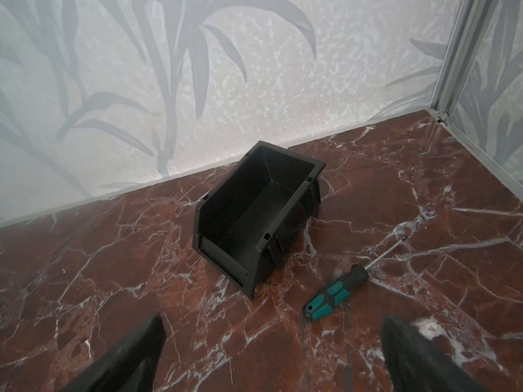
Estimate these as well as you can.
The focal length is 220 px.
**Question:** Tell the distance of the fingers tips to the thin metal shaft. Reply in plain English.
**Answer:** The gap between the jaw tips and the thin metal shaft is about 257 millimeters.

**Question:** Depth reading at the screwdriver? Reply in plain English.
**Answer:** Looking through the camera, the screwdriver is about 244 millimeters away.

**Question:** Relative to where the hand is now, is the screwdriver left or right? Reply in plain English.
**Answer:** Aligning the TCP with the screwdriver requires a shift to the right.

